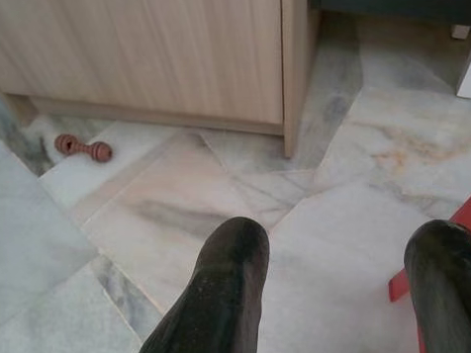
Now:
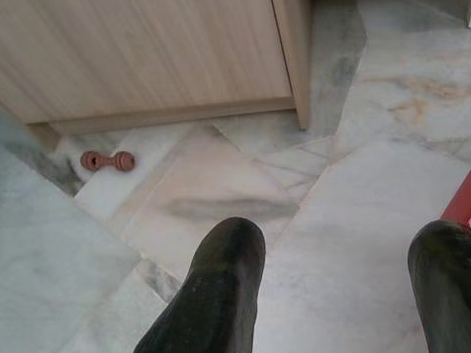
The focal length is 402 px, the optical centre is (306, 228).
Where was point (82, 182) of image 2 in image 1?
[52, 163]
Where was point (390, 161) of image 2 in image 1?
[364, 205]
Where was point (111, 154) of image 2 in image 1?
[88, 142]
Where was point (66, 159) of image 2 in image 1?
[40, 137]
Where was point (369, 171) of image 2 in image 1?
[343, 211]
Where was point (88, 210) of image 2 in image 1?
[52, 193]
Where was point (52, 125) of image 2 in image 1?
[33, 100]
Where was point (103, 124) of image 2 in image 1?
[87, 110]
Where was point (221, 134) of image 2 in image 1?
[205, 146]
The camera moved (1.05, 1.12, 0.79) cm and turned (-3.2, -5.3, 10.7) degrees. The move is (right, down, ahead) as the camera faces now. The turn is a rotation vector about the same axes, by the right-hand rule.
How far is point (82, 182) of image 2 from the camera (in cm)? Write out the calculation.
Same point in image 1: (52, 163)
Lens distortion: small
With the camera's turn undone = (52, 163) rotated by (3.2, 5.3, -10.7) degrees = (90, 187)
Parallax in x = 90 - 82 = 8 px, too small to triangulate
Estimated depth ≈ 81.7 cm
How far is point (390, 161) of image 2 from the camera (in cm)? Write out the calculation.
Same point in image 1: (364, 205)
Lens distortion: small
With the camera's turn undone = (364, 205) rotated by (3.2, 5.3, -10.7) degrees = (395, 168)
Parallax in y = 168 - 161 = 7 px, too small to triangulate
Estimated depth ≈ 73.7 cm
